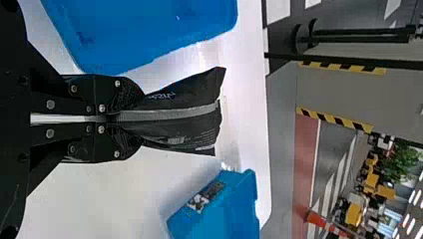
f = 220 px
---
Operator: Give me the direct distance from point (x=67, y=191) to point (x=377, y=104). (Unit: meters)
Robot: Approximately 2.49 m.
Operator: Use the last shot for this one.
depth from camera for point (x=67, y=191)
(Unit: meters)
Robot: The camera is 0.29 m from point (x=67, y=191).
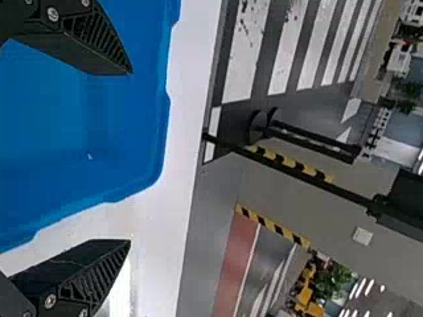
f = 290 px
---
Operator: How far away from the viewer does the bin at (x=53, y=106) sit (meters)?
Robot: Maybe 0.32 m.
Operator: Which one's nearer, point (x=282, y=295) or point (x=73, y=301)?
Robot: Going with point (x=73, y=301).
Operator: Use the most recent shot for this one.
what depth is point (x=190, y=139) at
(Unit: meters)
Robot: The camera is 0.54 m from point (x=190, y=139).
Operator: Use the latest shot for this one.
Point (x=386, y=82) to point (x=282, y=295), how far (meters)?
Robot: About 6.52 m.
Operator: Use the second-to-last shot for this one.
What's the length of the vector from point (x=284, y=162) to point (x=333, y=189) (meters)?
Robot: My estimate is 4.07 m.
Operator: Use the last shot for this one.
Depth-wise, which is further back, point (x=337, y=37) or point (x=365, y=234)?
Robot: Point (x=337, y=37) lies farther out.
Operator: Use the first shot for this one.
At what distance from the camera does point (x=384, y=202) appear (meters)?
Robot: Around 7.93 m.
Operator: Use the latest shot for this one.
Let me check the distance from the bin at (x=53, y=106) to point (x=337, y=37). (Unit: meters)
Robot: Best guess: 4.11 m.
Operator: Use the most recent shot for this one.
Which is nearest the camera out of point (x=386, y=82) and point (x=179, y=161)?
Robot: Point (x=179, y=161) sits closer.
